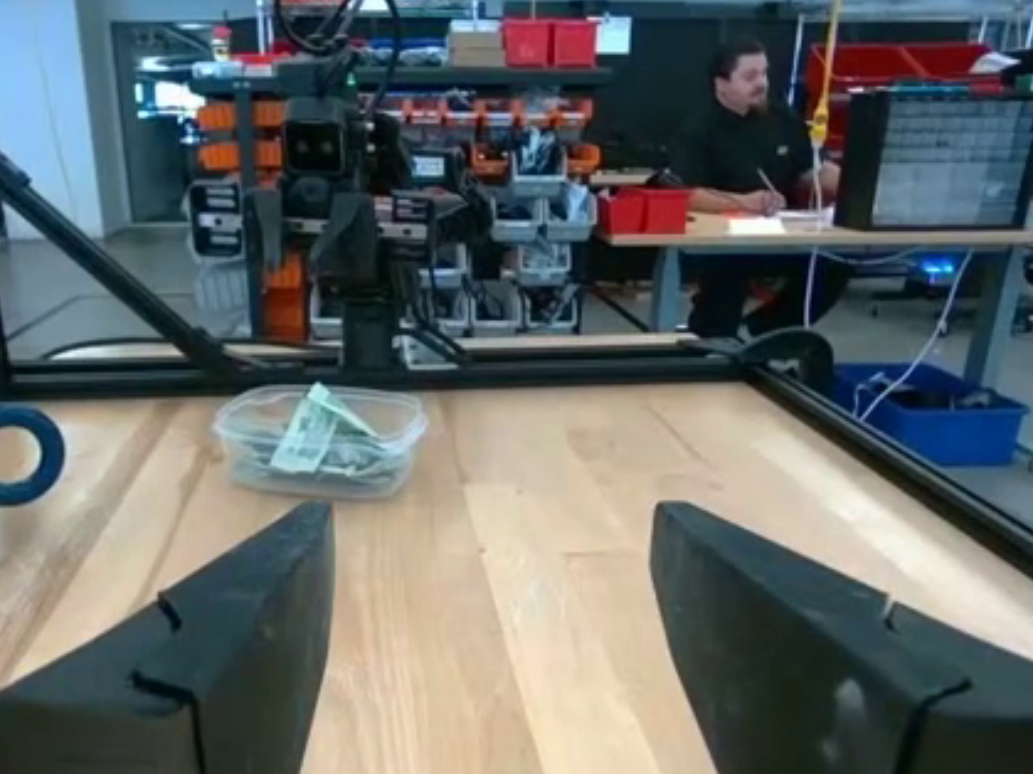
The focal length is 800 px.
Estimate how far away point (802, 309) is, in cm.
272.5
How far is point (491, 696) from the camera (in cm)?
35.7
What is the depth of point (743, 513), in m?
0.519
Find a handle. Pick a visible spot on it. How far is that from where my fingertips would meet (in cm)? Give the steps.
Where the fingertips would meet: pixel (490, 533), depth ≈ 10.9 cm
Handle: pixel (6, 415), depth ≈ 48.9 cm
Ahead = object depth - fingertip depth = 48.9 - 10.9 = 38.0 cm
Right of the fingertips ≈ -26.1 cm
Down from the fingertips ≈ -0.7 cm
Total distance = √(ahead² + right² + down²) = √(38.0² + (-26.1)² + (-0.7)²) = 46.1 cm
